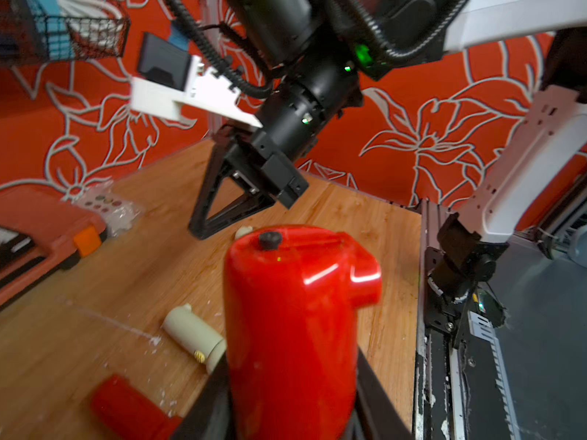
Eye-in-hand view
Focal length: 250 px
dist pixel (x=418, y=105) to pixel (x=403, y=258) (mm) ... 371
nearer of pixel (x=271, y=15) and pixel (x=544, y=175) ... pixel (x=271, y=15)
nearer the camera, pixel (x=15, y=34) or pixel (x=90, y=52) ... pixel (x=15, y=34)
closer: pixel (x=418, y=105) or pixel (x=403, y=258) ... pixel (x=403, y=258)
pixel (x=353, y=218) distance from lens (mm) ... 615
straight-line distance pixel (x=15, y=34) to pixel (x=90, y=52) (mm) ... 91
